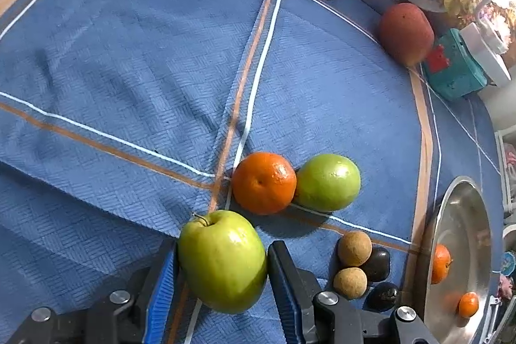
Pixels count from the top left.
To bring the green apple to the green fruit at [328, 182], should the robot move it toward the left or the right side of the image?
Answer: Right.
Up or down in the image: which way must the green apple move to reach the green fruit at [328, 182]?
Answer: Up.
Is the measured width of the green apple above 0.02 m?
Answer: Yes.
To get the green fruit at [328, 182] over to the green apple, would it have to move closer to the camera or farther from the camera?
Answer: Closer.
